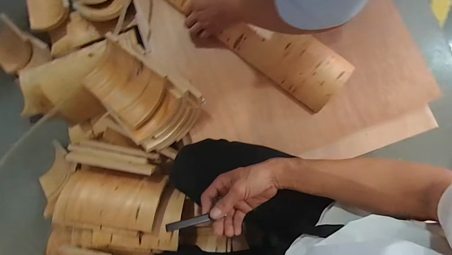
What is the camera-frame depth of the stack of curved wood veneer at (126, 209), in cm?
57.2
